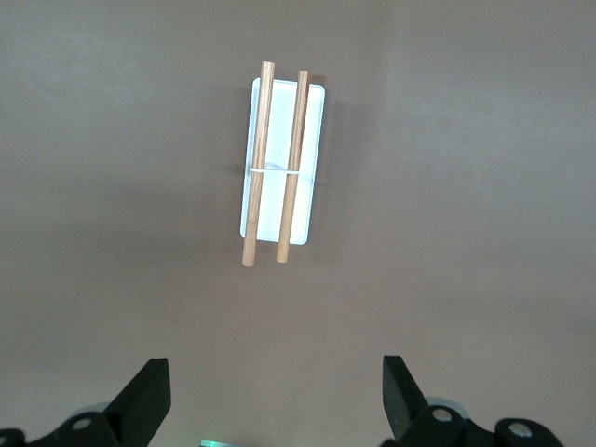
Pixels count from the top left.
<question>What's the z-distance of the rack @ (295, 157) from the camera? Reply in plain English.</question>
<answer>The rack @ (295, 157) lies at roughly 44.4 cm from the camera.</answer>
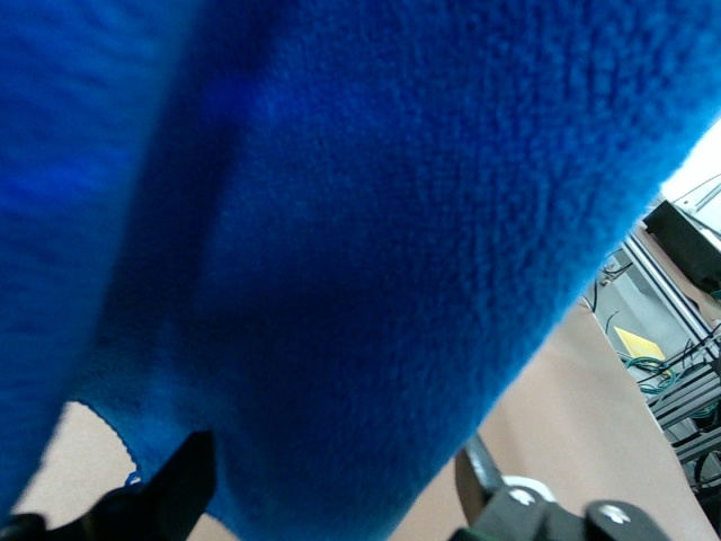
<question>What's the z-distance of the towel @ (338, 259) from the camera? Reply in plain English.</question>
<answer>The towel @ (338, 259) lies at roughly 9.9 cm from the camera.</answer>
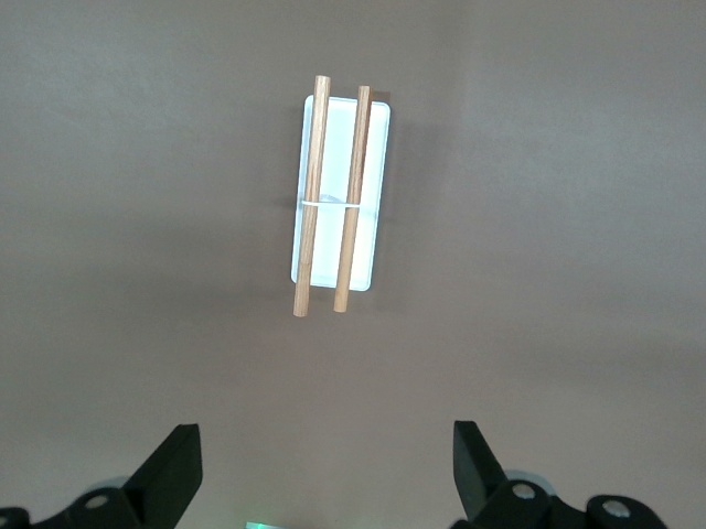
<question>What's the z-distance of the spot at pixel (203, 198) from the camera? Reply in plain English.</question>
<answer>The spot at pixel (203, 198) lies at roughly 55.3 cm from the camera.</answer>
